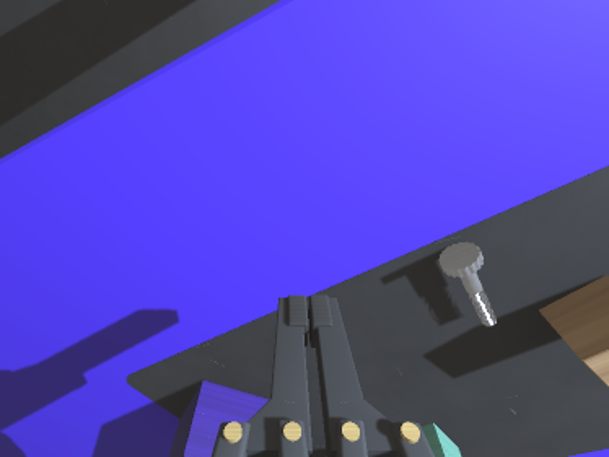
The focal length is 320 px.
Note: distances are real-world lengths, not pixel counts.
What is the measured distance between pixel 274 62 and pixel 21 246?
166 millimetres

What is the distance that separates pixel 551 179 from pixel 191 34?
2.805 ft

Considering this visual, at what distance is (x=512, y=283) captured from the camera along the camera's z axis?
0.626 feet

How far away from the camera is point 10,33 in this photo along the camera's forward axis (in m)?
0.77

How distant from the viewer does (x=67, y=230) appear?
16.4 centimetres

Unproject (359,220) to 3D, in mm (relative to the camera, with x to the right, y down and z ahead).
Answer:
(27, -3, 167)

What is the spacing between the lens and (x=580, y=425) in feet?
0.89

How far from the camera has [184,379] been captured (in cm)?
23.2

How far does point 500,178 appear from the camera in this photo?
158 mm

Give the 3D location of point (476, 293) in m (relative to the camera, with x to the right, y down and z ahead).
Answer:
(0.090, 0.036, 0.176)

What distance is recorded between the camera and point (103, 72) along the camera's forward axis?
819mm

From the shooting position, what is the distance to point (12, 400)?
24.4 cm

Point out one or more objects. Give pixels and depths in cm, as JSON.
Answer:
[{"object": "box", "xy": [202, 438], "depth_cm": 19.9}, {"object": "bolt", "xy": [464, 264], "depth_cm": 16.1}]

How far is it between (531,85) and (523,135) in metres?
0.02
